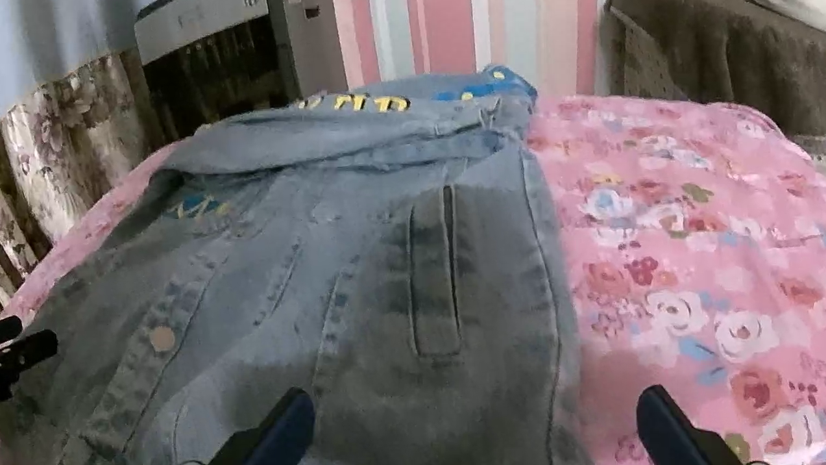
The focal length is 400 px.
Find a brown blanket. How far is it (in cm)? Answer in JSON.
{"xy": [712, 46], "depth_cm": 40.2}
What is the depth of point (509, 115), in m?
0.34
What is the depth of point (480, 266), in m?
0.18
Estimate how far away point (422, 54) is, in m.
0.84
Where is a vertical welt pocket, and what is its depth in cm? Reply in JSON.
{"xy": [434, 228], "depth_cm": 20.0}
